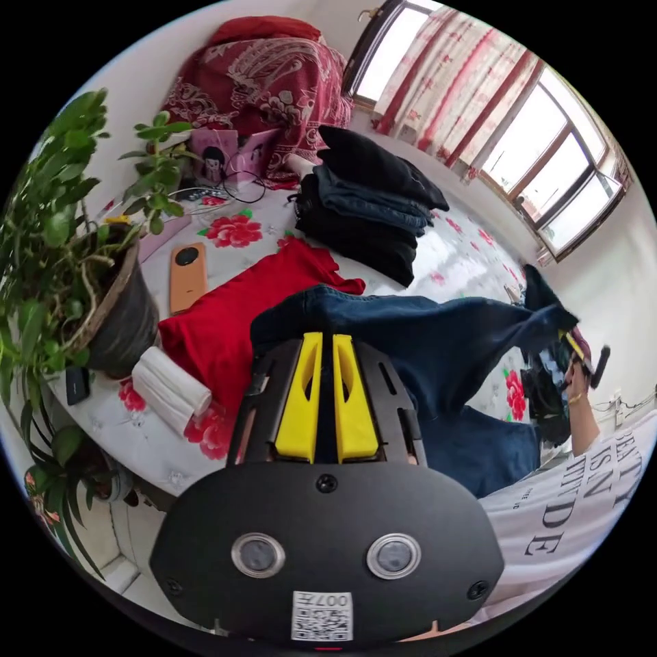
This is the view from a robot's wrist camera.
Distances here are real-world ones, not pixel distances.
| direct distance pixel (461,471)–pixel (462,456) | 4.0 centimetres. |
| direct distance pixel (163,300)–pixel (197,328) | 14.8 centimetres. |
| pixel (365,453) distance from lens | 6.0 centimetres. |
| camera-nearest of pixel (331,207) and pixel (197,328) | Pixel (197,328). |
| pixel (163,300) depth estimate | 31.8 centimetres. |
